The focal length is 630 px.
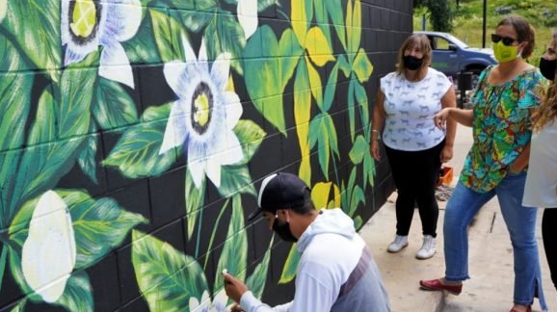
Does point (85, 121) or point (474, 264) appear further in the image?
point (474, 264)

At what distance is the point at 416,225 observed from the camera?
5436 mm

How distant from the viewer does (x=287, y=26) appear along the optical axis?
3526 mm

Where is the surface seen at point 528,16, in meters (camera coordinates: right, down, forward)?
(15.34, -8.54, 38.56)

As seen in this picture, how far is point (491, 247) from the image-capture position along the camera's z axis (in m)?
5.10

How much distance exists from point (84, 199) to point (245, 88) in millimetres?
1211

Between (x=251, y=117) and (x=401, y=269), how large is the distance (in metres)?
2.00

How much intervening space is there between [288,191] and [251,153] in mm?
929

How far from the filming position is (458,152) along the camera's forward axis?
8.95 m

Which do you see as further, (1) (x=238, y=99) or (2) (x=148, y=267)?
(1) (x=238, y=99)

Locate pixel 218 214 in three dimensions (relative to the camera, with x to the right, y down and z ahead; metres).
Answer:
(-0.27, 0.26, 2.85)

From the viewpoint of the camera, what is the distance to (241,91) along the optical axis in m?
3.00

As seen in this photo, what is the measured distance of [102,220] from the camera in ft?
6.92

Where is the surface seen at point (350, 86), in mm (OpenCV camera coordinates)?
(545, -530, 4787)

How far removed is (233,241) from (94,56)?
126 cm

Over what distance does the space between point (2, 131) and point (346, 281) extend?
1152mm

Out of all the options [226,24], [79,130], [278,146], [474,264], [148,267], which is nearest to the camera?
[79,130]

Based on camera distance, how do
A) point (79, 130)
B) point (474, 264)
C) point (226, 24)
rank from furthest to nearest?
point (474, 264) > point (226, 24) > point (79, 130)

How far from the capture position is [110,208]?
215 centimetres

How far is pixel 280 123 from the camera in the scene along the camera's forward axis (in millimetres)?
3483

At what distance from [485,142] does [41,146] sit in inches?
103

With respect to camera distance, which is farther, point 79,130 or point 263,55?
point 263,55

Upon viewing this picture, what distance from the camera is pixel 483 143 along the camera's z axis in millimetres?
3664
